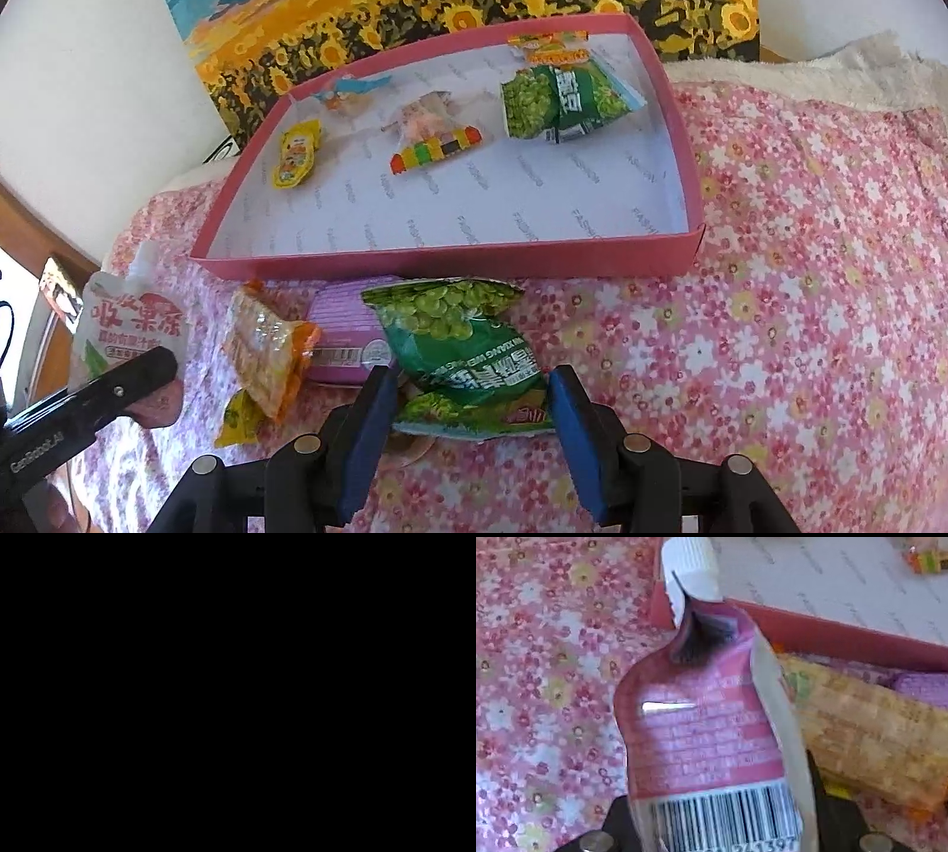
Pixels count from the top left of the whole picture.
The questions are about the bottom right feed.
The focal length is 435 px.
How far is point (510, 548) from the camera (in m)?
0.188
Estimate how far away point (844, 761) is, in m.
0.155
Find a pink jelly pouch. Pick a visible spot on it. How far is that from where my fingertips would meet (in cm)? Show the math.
Where the fingertips would meet: pixel (729, 760), depth ≈ 13.1 cm
Pink jelly pouch: pixel (706, 733), depth ≈ 7.8 cm
Forward = object depth − fingertip depth = 7.8 − 13.1 = -5.3 cm
Right of the fingertips ≈ -0.4 cm
Down from the fingertips ≈ -1.9 cm
Distance = √(forward² + right² + down²) = √((-5.3)² + (-0.4)² + (-1.9)²) = 5.6 cm
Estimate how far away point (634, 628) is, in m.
0.186
